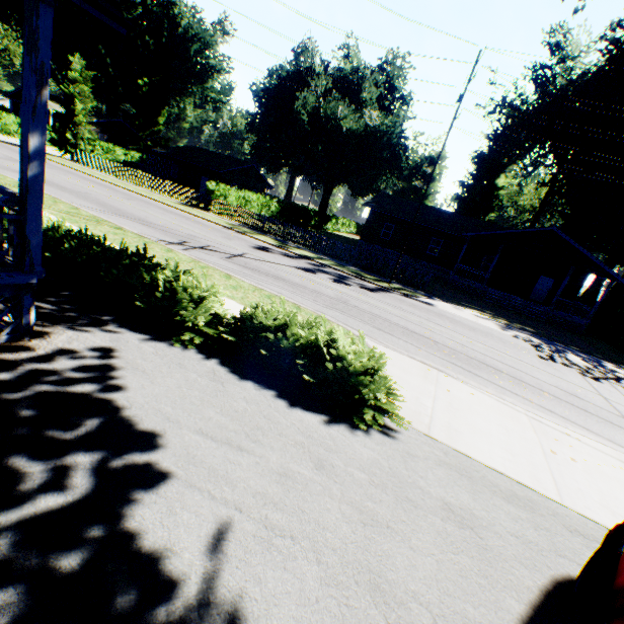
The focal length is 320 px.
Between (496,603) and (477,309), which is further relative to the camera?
(477,309)

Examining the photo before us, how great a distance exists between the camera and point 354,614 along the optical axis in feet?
9.31

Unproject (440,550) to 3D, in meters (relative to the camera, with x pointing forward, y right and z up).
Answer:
(3.69, 1.43, -2.67)

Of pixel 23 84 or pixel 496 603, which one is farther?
pixel 23 84

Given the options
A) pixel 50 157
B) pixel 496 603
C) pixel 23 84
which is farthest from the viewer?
pixel 50 157

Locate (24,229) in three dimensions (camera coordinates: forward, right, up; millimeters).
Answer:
(4307, -3874, 1116)

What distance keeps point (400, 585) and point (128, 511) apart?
2705 millimetres

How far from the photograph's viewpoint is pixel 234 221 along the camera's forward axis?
82.6ft

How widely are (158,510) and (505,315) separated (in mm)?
24221

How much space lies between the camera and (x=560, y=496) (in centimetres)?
527

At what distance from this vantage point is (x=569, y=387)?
11030 mm

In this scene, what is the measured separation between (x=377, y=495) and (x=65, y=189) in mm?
20830

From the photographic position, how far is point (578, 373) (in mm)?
13205

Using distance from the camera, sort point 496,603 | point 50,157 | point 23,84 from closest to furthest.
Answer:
point 496,603 → point 23,84 → point 50,157

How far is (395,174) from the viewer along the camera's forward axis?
42783mm

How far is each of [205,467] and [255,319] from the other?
302cm

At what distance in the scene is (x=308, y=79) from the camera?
37.2 meters

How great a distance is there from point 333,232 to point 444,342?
136 feet

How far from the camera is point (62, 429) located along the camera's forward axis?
3630 mm

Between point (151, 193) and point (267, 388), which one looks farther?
point (151, 193)

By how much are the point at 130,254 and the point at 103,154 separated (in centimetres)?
5423

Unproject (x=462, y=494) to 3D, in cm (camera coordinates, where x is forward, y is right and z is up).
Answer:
(463, 212, -257)

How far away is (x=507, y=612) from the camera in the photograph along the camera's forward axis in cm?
327
